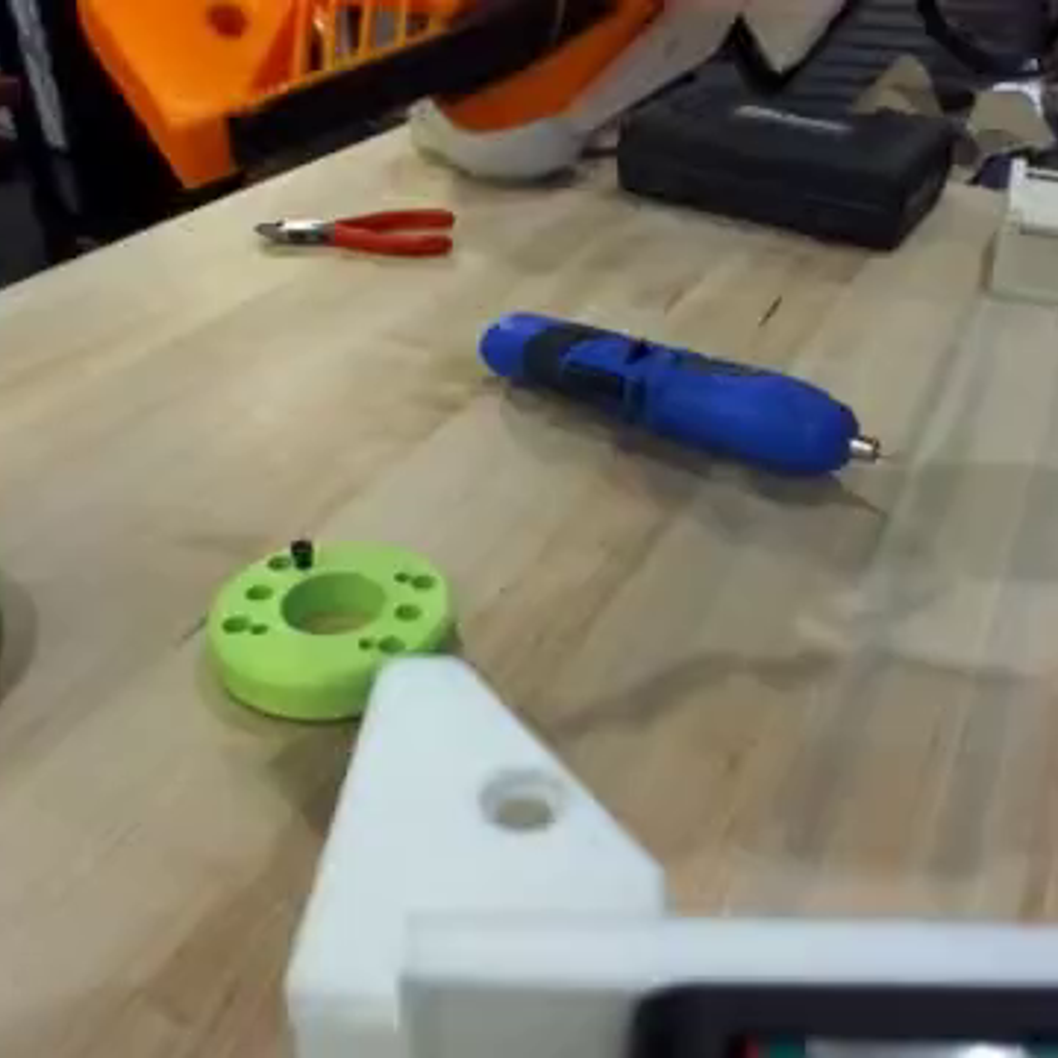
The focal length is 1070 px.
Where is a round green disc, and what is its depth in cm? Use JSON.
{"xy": [330, 624], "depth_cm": 41.6}
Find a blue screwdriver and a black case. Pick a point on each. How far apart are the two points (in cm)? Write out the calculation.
Blue screwdriver: at (671, 395), depth ≈ 52.2 cm
Black case: at (789, 163), depth ≈ 77.0 cm
Gap in the image plane ≈ 21.9 cm
Depth gap = 77.0 − 52.2 = 24.8 cm
Straight-line distance = √(gap in the image plane² + depth gap²) = √(21.9² + 24.8²) = 33.1 cm
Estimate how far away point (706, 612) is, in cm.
44.1
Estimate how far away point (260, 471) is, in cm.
50.6
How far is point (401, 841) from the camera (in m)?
0.12
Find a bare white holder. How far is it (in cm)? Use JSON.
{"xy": [495, 853], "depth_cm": 11.9}
